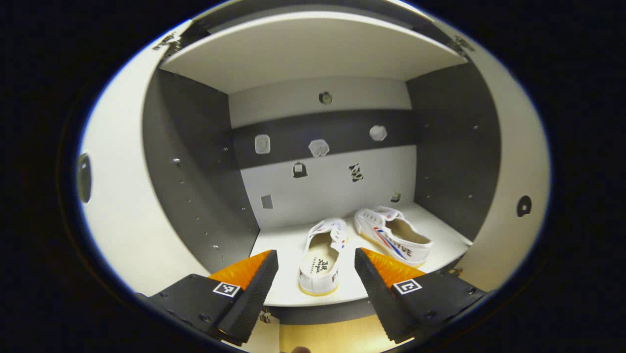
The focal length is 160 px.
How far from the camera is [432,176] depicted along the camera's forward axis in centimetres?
31.5

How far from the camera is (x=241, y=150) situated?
1.192 ft

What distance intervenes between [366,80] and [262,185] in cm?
41.3

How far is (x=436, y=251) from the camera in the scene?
21.3 cm

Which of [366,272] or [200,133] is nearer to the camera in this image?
[366,272]

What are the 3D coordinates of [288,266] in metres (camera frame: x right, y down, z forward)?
(-0.049, 0.205, 0.265)

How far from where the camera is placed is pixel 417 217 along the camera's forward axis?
34.6 cm

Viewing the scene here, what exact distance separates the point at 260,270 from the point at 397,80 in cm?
50.1

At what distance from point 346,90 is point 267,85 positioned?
0.195 m

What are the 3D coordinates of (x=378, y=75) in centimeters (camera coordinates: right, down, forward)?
(16.0, -28.0, 28.3)

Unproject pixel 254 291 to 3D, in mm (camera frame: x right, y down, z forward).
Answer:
(-38, 83, 69)

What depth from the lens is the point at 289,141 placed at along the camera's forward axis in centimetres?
36.8

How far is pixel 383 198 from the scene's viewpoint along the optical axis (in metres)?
0.414

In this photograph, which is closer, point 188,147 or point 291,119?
point 188,147

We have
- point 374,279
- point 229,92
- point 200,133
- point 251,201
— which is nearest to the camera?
point 374,279

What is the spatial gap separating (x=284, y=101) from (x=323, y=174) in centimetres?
22.7

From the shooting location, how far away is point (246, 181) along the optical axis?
1.268 feet

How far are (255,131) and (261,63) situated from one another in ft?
0.621

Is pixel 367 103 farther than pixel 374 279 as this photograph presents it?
Yes

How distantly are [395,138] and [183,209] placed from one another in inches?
18.43

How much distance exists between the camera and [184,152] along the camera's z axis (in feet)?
0.540

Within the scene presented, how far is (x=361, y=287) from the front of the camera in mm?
190

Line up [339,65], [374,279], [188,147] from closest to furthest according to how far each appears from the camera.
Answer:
[374,279], [188,147], [339,65]
